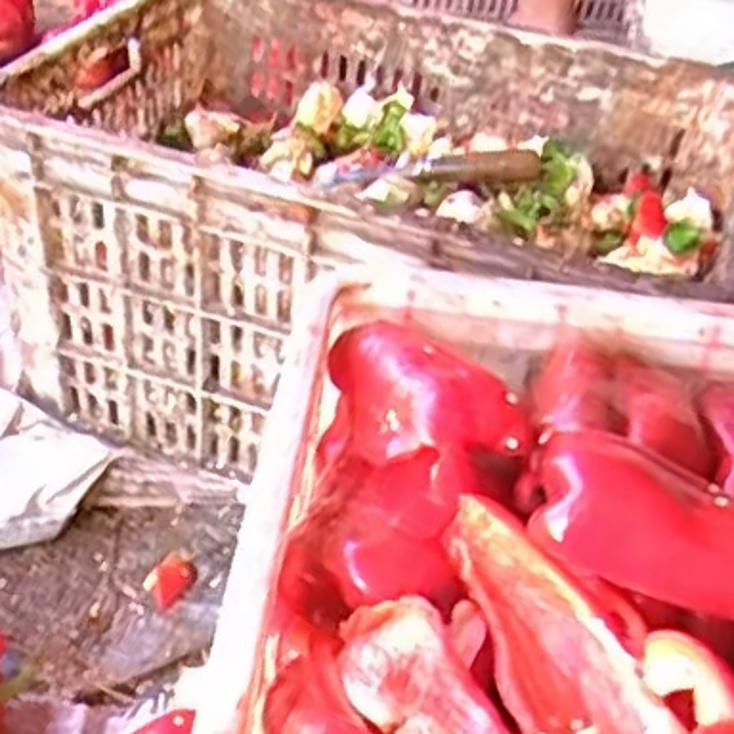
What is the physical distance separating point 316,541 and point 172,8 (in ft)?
2.11

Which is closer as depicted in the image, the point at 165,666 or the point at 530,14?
the point at 165,666

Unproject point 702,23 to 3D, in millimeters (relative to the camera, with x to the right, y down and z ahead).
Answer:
(336, -344, 1091)

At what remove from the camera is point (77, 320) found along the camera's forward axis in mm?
813

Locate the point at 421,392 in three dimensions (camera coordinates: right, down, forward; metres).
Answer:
(0.025, 0.012, 0.507)

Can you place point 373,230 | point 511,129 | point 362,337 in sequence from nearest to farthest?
point 362,337 < point 373,230 < point 511,129

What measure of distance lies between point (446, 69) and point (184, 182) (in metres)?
0.37

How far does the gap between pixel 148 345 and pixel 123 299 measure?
41 mm

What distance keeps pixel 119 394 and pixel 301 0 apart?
396mm

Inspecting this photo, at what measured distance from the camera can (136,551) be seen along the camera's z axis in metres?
0.79

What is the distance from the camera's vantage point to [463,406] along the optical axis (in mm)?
495

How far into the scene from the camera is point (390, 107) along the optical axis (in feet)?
3.14

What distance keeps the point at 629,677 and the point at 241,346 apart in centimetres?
42.2

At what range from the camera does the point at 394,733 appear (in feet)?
1.30

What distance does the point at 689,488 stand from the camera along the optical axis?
46.9 centimetres

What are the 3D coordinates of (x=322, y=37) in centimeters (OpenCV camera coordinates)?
(-4.1, -29.9, 97.6)

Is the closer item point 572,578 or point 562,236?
point 572,578

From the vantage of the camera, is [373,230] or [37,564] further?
[37,564]

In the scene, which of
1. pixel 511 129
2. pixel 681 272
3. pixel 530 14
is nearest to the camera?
pixel 681 272

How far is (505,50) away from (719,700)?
66.8 cm

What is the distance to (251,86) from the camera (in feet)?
3.30

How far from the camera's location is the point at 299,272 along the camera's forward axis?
70.8cm

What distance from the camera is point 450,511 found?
461 millimetres
